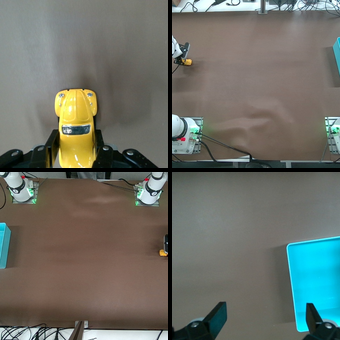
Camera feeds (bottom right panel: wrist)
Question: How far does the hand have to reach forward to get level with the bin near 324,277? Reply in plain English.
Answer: For the fingertips to be even with the bin near 324,277, the arm must advance 0.376 m.

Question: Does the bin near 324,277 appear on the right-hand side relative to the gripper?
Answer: yep

